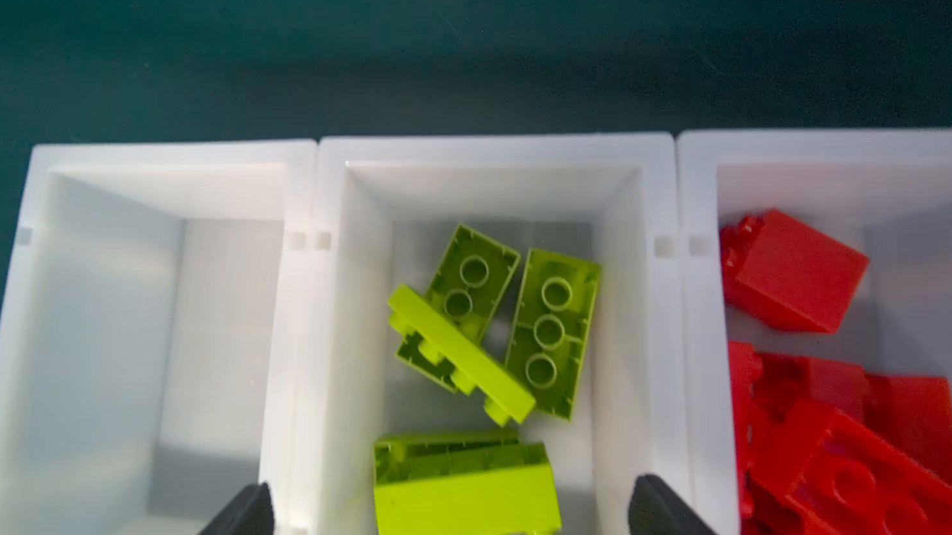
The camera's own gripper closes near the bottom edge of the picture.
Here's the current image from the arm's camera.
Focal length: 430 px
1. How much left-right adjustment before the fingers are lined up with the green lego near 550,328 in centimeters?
4.5 right
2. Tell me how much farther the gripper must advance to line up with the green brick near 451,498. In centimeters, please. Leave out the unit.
4.3
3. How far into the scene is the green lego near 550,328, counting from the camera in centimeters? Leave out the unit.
18.4
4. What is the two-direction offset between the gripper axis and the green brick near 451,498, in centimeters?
0.2 right / 4.8 down
